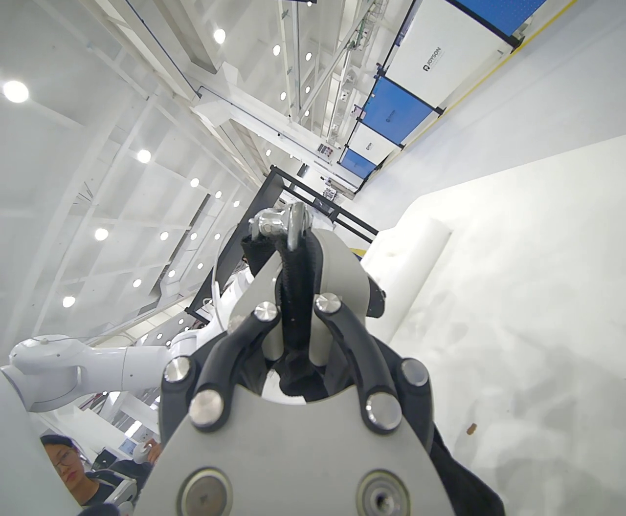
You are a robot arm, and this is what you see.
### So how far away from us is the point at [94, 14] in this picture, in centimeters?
It's about 231.3 centimeters away.

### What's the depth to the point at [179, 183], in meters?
About 4.592 meters.

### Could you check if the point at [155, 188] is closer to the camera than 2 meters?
no

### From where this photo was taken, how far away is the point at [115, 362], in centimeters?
It's roughly 43.4 centimeters from the lens.

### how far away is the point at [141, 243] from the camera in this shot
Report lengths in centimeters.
It's about 442.3 centimeters away.

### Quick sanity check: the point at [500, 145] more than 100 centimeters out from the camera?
yes

